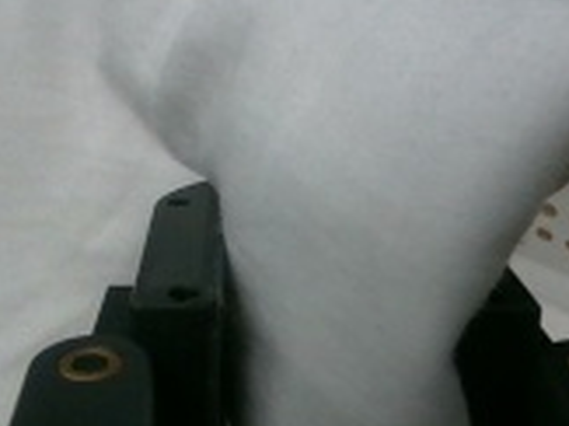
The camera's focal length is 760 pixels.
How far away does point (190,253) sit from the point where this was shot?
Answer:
0.08 m
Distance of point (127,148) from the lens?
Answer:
0.10 m
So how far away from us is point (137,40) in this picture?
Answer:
0.10 m
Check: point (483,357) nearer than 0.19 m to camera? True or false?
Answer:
true
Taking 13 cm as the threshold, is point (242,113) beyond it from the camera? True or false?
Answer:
false
